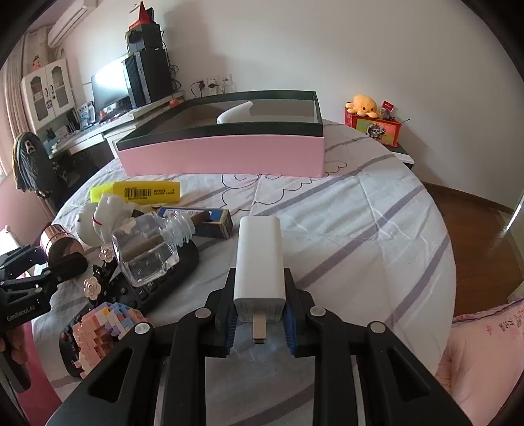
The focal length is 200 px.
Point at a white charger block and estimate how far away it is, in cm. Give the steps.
Position in the image: (259, 262)
Edge pixels: (234, 279), (284, 279)
Span in pixels = 284 − 234 = 50 px
Actual span ≈ 2.2 cm
Depth = focal length × actual span / span in pixels = 200 × 2.2 / 50 = 8.8 cm
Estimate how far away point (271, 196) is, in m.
0.185
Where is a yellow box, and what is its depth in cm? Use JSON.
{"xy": [141, 192], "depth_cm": 17.6}
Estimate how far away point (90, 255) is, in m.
0.149
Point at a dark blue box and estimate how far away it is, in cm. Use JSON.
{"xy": [203, 221], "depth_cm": 14.5}
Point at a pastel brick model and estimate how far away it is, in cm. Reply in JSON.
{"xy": [105, 331], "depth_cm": 7.3}
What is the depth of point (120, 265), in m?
0.103
